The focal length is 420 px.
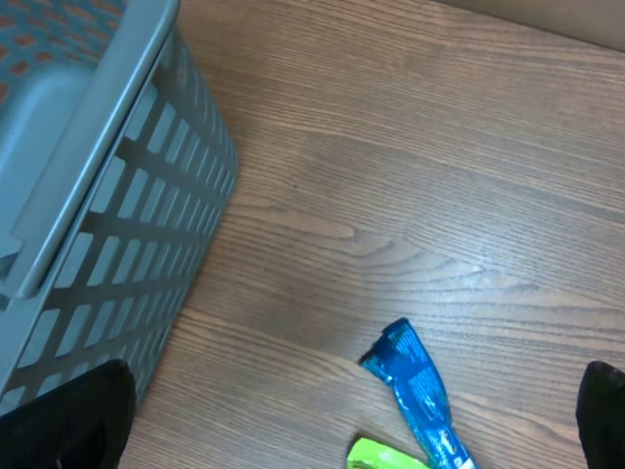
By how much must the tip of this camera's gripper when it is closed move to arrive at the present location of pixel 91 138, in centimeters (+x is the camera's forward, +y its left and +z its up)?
(6.4, 8.7, 6.8)

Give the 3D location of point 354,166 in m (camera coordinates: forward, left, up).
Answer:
(0.427, -0.044, 0.069)

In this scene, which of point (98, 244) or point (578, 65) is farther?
point (578, 65)

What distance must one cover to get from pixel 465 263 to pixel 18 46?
464mm

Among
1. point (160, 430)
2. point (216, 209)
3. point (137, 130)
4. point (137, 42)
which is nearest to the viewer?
point (137, 42)

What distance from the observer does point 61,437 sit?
7.6 centimetres

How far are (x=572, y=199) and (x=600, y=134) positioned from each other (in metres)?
0.07

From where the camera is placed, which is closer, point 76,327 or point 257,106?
point 76,327

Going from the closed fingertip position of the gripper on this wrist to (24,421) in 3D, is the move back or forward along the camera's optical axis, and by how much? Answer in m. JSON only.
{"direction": "back", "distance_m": 0.025}

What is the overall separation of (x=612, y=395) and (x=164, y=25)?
179mm

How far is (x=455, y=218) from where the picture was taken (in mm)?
410

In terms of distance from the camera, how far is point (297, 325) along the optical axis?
41.6 cm

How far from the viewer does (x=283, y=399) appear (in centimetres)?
41.0

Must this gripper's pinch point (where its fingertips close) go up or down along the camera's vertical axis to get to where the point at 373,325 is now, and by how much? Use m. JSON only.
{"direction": "down", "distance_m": 0.054}

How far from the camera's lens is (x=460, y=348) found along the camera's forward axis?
396 mm

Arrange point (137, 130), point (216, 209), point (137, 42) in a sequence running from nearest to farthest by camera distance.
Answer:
point (137, 42) < point (137, 130) < point (216, 209)

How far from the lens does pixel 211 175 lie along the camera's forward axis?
34.7cm

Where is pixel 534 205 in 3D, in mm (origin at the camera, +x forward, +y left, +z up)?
(403, -222, 29)

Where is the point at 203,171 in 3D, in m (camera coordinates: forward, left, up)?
(0.325, 0.080, 0.047)

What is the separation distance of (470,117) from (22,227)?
39.0 centimetres

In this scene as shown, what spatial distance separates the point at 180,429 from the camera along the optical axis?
0.42 metres

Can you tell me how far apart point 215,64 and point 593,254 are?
0.43 meters

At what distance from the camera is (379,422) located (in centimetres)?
39.7

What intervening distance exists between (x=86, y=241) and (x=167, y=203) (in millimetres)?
80

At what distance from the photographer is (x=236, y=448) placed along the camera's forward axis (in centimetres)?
41.0

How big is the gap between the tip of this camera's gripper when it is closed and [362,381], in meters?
0.33
